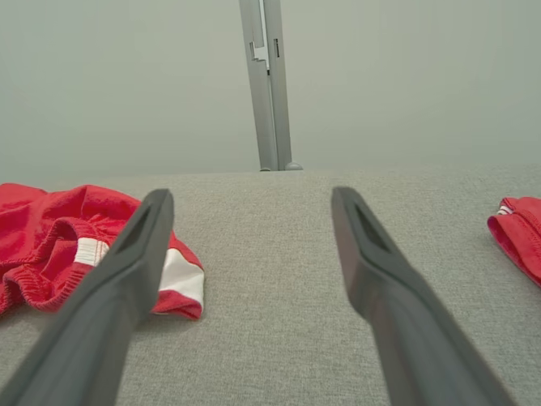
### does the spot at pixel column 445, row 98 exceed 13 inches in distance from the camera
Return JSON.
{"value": true}

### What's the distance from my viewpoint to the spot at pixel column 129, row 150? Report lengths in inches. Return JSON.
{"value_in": 35.6}

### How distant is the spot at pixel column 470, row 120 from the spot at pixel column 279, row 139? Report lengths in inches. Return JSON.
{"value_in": 14.4}

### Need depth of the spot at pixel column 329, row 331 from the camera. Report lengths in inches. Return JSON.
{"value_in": 11.4}

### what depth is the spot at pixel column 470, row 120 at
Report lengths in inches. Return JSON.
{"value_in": 30.5}

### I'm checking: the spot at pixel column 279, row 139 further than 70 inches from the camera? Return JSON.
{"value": false}

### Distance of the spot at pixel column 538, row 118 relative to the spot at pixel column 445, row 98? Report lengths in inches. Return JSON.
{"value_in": 6.7}

